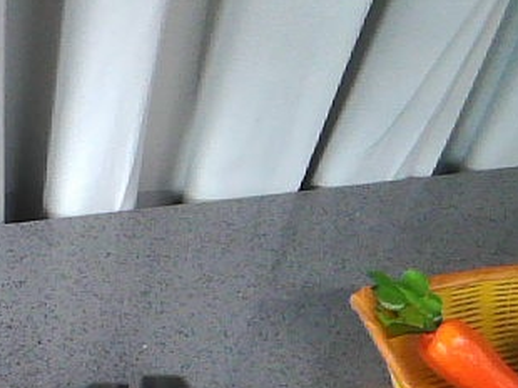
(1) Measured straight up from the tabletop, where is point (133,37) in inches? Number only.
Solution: 7.6
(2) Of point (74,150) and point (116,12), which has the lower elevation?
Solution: point (74,150)
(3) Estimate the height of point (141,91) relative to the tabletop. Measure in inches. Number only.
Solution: 5.6
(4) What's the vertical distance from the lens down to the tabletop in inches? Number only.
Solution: 20.3
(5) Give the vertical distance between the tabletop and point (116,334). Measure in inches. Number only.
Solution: 0.0
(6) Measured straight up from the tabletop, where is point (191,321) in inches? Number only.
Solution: 0.0
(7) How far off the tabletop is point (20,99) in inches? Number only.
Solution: 4.2
